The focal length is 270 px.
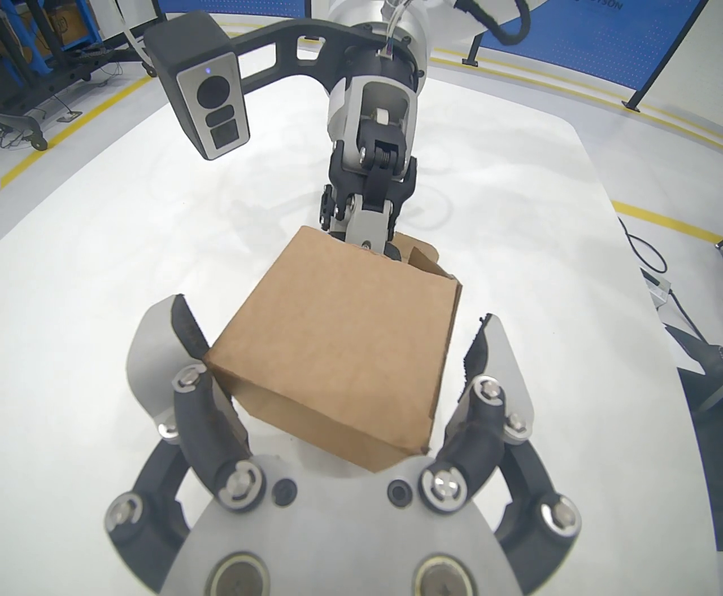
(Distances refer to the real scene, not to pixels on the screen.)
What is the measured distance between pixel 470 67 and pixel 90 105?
2882 mm

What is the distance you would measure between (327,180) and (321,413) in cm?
25.6

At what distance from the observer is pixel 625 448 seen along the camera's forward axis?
169 mm

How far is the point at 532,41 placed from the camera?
2070 millimetres

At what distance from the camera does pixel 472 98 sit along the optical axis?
443 millimetres

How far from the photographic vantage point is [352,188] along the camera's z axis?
14.4 centimetres

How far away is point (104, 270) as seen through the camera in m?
0.20

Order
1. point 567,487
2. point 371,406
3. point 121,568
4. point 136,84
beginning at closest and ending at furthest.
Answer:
point 371,406
point 121,568
point 567,487
point 136,84

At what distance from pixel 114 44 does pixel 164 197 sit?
3.29m

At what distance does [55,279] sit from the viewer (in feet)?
0.63

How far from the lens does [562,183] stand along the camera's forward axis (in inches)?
13.20

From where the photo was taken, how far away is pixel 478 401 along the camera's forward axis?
8.0cm

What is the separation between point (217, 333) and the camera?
0.607ft

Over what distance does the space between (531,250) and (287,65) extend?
262mm

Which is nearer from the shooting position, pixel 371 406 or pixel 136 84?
pixel 371 406

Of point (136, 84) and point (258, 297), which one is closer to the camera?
point (258, 297)

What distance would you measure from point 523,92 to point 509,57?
60.2 cm

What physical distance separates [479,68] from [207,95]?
10.104 feet

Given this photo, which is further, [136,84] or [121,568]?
[136,84]

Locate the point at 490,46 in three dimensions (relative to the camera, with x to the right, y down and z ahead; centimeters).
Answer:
(127.3, -225.5, 219.8)

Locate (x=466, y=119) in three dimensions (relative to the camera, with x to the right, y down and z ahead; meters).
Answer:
(0.184, -0.277, 0.396)

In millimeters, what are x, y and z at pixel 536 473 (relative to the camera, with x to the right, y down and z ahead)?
(53, 48, 72)

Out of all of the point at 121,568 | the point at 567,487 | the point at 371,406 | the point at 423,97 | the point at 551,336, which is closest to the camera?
the point at 371,406
